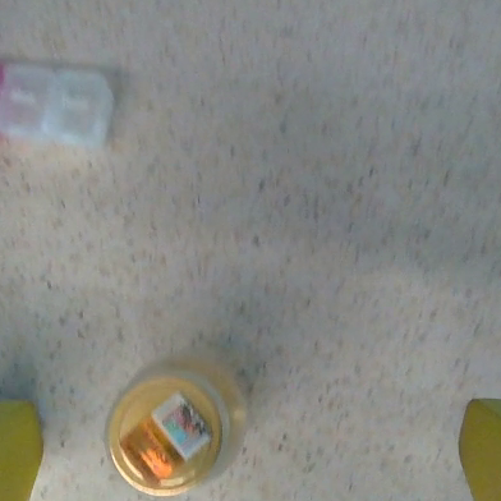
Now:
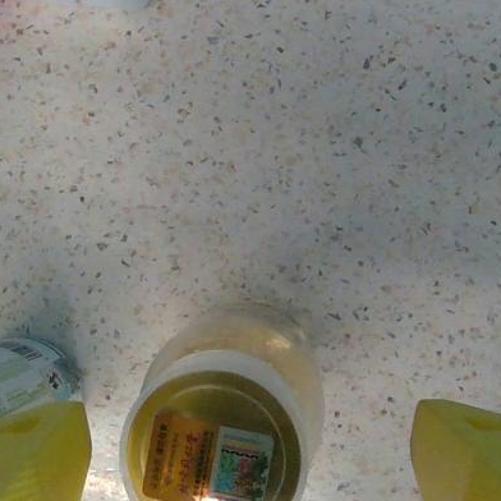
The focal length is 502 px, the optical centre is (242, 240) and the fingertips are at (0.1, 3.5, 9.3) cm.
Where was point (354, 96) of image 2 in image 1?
[253, 209]
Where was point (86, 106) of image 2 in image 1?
[55, 216]
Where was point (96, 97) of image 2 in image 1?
[63, 210]
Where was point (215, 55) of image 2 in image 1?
[152, 180]
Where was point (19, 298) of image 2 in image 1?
out of view
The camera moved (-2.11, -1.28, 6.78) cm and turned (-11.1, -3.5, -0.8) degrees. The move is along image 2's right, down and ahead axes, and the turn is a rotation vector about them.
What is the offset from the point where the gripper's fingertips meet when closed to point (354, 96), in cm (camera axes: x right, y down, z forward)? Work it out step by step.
Same point in image 1: (253, 209)
Lens distortion: small
With the camera's turn undone = (253, 209) rotated by (11.1, 3.5, 0.8) degrees = (286, 109)
Shift in x = 286 − 354 = -68 px
Pixels from centre = 286 − 242 = 44 px
Depth = (focal length × move right − pixels from centre × move ahead) ÷ shift = (502 × (-2.11) − 44 × 6.78) ÷ (-68) = (-1059.22 − 298.32) ÷ (-68) = -1357.54 ÷ (-68) = 20.0 cm
Right of the camera = (x − centre x) × depth ÷ focal length = (354 − 242) × 20.0 ÷ 502 = 4.5 cm
Down from the camera = (y − centre y) × depth ÷ focal length = (96 − 240) × 20.0 ÷ 502 = -5.7 cm
From the fingertips = (right, down, depth) − fingertips = (4.5, -5.7, 20.0) − (0.1, 3.5, 9.3) = (4.4, -9.2, 10.7) cm
If I closed now, would that point be between the fingertips? no
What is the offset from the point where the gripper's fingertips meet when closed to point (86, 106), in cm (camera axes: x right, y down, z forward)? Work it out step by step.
Same point in image 1: (55, 216)
Lens distortion: small
With the camera's turn undone = (55, 216) rotated by (11.1, 3.5, 0.8) degrees = (85, 115)
Shift in y = 115 − 106 = 9 px, too small to triangulate
Depth ≈ 20.7 cm
Right of the camera = (x − centre x) × depth ÷ focal length = (86 − 242) × 20.7 ÷ 502 = -6.4 cm
Down from the camera = (y − centre y) × depth ÷ focal length = (106 − 240) × 20.7 ÷ 502 = -5.5 cm
From the fingertips = (right, down, depth) − fingertips = (-6.4, -5.5, 20.7) − (0.1, 3.5, 9.3) = (-6.5, -9.0, 11.4) cm
If I closed now, would that point be between the fingertips? no
